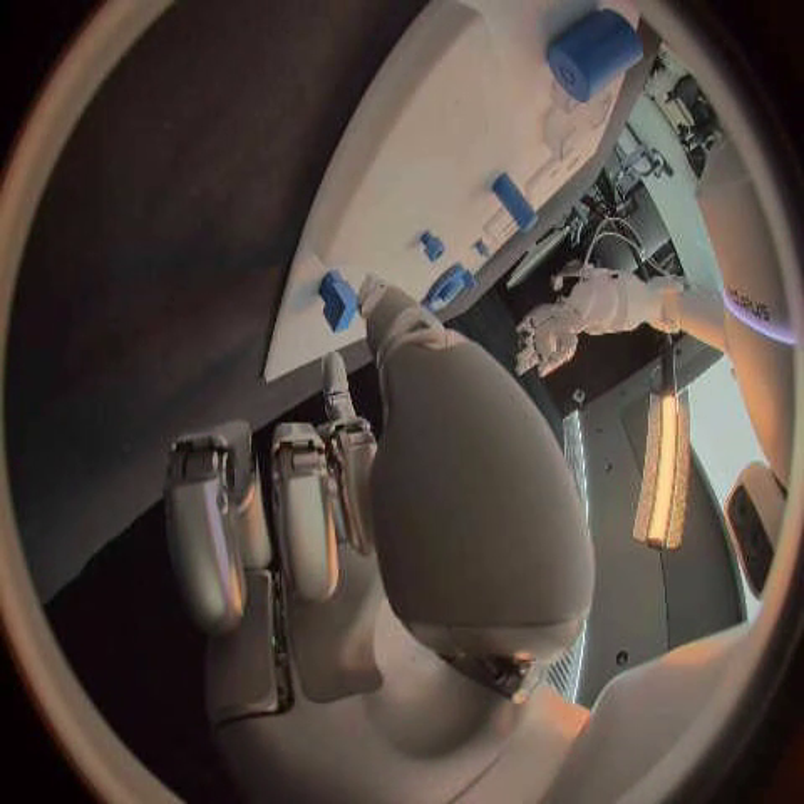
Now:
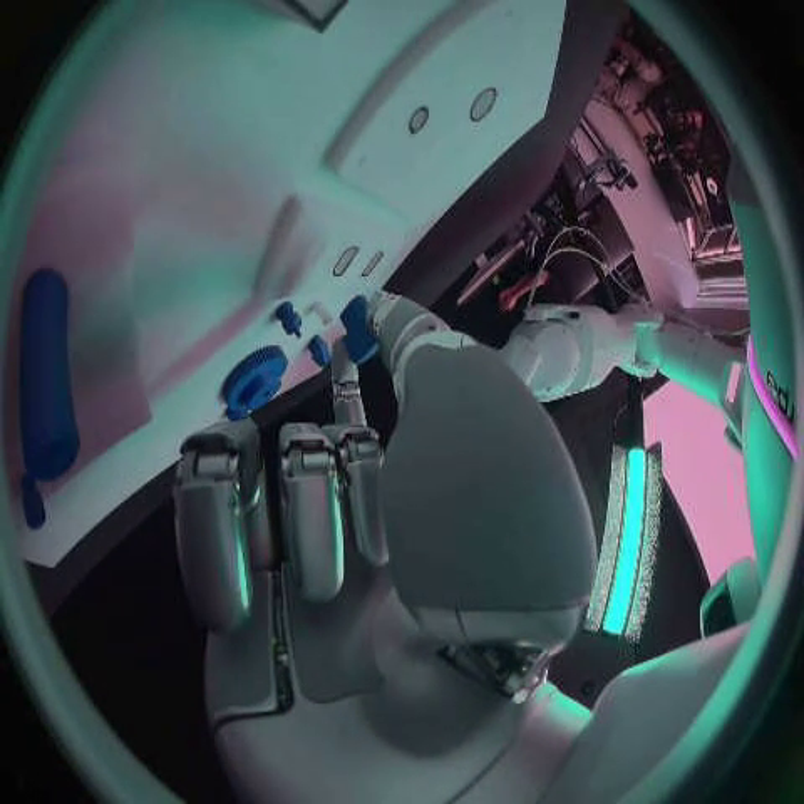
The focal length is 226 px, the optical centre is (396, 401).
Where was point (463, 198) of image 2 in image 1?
[548, 199]
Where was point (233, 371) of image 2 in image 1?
[446, 270]
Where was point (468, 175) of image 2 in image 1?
[556, 188]
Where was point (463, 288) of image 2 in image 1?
[512, 271]
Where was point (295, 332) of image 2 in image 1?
[485, 255]
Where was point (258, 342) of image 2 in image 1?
[461, 257]
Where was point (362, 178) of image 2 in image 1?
[532, 192]
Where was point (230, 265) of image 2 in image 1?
[493, 211]
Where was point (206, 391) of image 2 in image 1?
[434, 276]
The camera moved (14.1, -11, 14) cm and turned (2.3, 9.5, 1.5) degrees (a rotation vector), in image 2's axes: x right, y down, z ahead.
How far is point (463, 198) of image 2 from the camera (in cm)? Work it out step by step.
In image 1: (548, 199)
Lens distortion: too large to triangulate
Depth ≈ 19.6 cm
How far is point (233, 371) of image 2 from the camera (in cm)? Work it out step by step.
In image 1: (446, 270)
Lens distortion: too large to triangulate
Depth ≈ 14.7 cm
